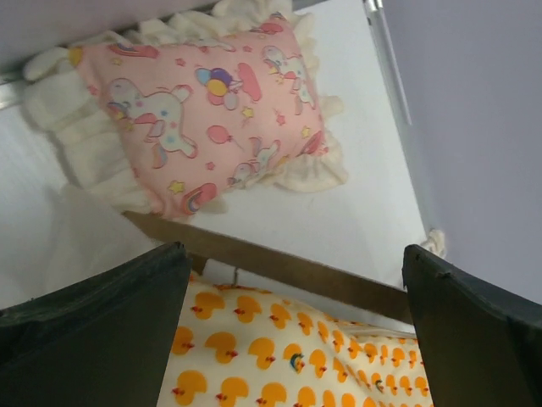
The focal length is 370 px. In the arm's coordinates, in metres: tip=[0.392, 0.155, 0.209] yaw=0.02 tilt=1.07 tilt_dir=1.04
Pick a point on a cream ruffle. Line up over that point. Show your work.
Cream ruffle: pixel (64, 112)
Going straight down, the gripper lands at: (132, 220)
Gap right in the image ≈ -0.052 m
Gap up in the image ≈ 0.073 m
Image right, in the arm's axes = (cos(yaw), sin(yaw)) = (cos(0.02), sin(0.02)) = (1.000, 0.020)
Image up, in the arm's axes = (-sin(yaw), cos(yaw)) = (-0.020, 1.000)
Move = gap right × image right + gap up × image up = -0.052 × (1.000, 0.020) + 0.073 × (-0.020, 1.000) = (-0.053, 0.072) m
New position = tip + move = (0.392, 0.155) + (-0.053, 0.072) = (0.339, 0.227) m
Length of the move = √((-0.053)² + 0.072²) = 0.089 m
Lined up to begin with (within 0.02 m)? 0.089 ≥ 0.02, so no
